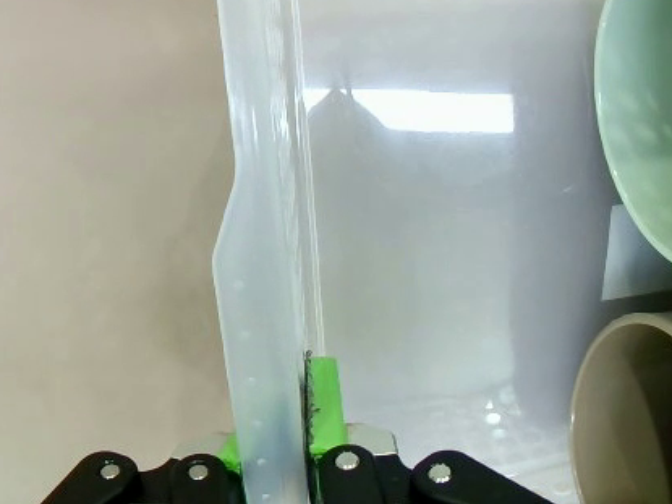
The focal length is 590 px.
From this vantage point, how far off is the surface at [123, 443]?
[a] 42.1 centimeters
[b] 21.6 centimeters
b
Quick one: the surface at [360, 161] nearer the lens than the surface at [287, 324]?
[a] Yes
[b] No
b
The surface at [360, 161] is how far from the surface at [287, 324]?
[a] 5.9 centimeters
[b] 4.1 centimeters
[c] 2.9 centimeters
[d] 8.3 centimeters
d
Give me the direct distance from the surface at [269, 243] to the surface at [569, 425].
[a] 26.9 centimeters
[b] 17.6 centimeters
b
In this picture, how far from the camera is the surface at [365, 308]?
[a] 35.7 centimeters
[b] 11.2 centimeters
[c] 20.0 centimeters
c
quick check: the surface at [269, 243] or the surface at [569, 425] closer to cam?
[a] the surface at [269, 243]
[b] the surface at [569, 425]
a
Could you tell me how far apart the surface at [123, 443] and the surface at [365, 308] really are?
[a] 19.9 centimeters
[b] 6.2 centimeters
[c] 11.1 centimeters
c
